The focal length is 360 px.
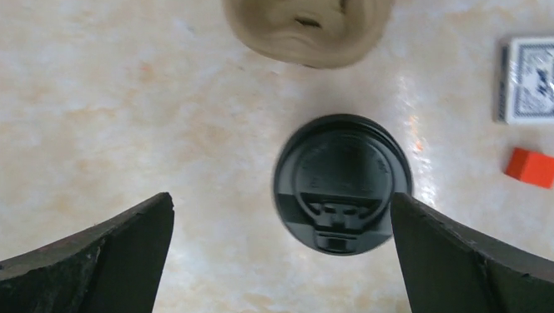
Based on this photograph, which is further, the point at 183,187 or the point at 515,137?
the point at 183,187

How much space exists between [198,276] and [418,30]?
301 mm

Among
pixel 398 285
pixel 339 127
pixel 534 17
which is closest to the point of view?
pixel 339 127

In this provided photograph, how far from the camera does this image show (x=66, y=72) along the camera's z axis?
341 mm

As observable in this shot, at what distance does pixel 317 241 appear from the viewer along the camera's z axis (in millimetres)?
223

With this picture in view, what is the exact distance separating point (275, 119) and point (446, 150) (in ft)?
0.488

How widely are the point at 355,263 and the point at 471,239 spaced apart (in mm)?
249

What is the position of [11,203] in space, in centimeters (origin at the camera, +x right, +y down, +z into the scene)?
(-27.0, 4.8, 37.5)

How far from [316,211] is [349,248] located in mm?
31

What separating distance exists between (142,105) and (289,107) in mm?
136

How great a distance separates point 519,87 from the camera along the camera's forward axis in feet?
0.873

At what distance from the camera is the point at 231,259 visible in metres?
0.349

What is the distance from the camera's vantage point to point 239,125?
0.324 metres

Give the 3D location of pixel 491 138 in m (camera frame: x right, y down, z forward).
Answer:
(0.180, -0.015, 0.292)

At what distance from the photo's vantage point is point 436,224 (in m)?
0.105

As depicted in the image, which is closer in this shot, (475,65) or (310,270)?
(475,65)

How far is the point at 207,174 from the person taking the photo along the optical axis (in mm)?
337

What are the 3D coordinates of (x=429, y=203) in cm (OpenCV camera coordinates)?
(13.3, 4.1, 31.0)

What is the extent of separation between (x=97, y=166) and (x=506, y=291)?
358mm

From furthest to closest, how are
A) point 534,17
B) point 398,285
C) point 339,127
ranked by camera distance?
point 398,285 → point 534,17 → point 339,127

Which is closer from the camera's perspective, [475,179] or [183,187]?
[475,179]

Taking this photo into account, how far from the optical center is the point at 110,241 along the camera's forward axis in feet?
0.316

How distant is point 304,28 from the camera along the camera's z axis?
0.797ft
